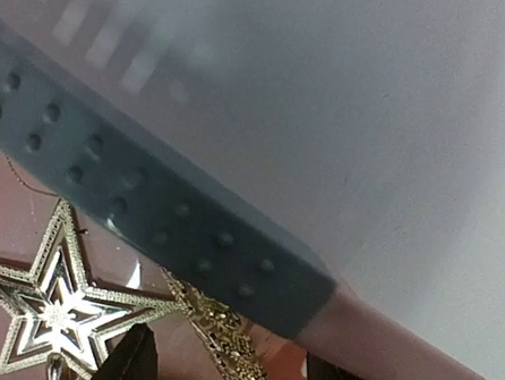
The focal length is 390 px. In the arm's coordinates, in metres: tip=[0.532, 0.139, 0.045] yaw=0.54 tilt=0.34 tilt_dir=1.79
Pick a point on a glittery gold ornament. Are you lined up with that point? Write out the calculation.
Glittery gold ornament: pixel (231, 347)
Spot straight below the gripper: (218, 273)
Error right in the image ≈ 0.003 m
Error up in the image ≈ -0.028 m
Image right, in the arm's axes = (cos(yaw), sin(yaw)) = (cos(0.54), sin(0.54)) = (0.858, 0.514)
Image up, in the arm's axes = (-sin(yaw), cos(yaw)) = (-0.514, 0.858)
Move = error right × image right + error up × image up = 0.003 × (0.858, 0.514) + (-0.028) × (-0.514, 0.858) = (0.017, -0.022) m
Goal = tip + move = (0.532, 0.139) + (0.017, -0.022) = (0.549, 0.117) m
Distance to move = √(0.017² + (-0.022)²) = 0.028 m
Lined up (within 0.02 m)? 0.028 ≥ 0.02, so no
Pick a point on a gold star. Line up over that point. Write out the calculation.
Gold star: pixel (54, 307)
Spot straight below the gripper: (218, 273)
Error right in the image ≈ -0.062 m
Error up in the image ≈ -0.013 m
Image right, in the arm's axes = (cos(yaw), sin(yaw)) = (cos(0.54), sin(0.54)) = (0.858, 0.514)
Image up, in the arm's axes = (-sin(yaw), cos(yaw)) = (-0.514, 0.858)
Move = error right × image right + error up × image up = -0.062 × (0.858, 0.514) + (-0.013) × (-0.514, 0.858) = (-0.047, -0.043) m
Goal = tip + move = (0.532, 0.139) + (-0.047, -0.043) = (0.485, 0.096) m
Distance to move = √((-0.047)² + (-0.043)²) = 0.064 m
Already lined up (within 0.02 m)? 0.064 ≥ 0.02, so no
